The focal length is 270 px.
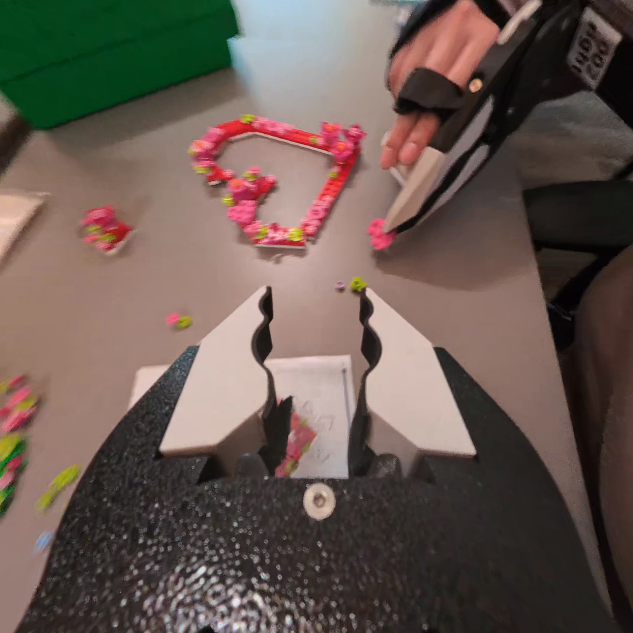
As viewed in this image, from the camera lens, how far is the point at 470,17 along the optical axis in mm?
168

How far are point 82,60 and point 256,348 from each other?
432mm

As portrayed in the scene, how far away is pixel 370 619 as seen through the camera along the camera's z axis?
0.038 metres

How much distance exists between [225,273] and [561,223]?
1.096 ft

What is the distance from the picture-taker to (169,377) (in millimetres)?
80

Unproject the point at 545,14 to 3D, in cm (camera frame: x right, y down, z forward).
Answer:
(13.2, -17.4, 15.3)

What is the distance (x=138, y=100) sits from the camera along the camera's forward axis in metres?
0.348

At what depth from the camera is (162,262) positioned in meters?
0.251

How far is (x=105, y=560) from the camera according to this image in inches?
1.76

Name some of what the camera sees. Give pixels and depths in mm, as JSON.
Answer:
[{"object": "grey table", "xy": [103, 291], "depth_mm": 242}, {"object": "instruction booklet", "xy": [318, 376], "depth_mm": 205}]

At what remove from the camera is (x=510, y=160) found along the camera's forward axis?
282 mm

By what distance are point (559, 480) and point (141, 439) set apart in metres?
0.242

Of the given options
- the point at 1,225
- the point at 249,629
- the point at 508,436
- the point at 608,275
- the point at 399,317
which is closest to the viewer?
the point at 249,629

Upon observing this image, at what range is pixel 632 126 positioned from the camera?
166mm

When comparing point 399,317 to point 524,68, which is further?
point 524,68

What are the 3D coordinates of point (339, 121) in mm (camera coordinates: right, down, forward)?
(27, -233, 317)

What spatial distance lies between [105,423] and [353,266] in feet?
0.763

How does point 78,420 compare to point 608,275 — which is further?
point 608,275
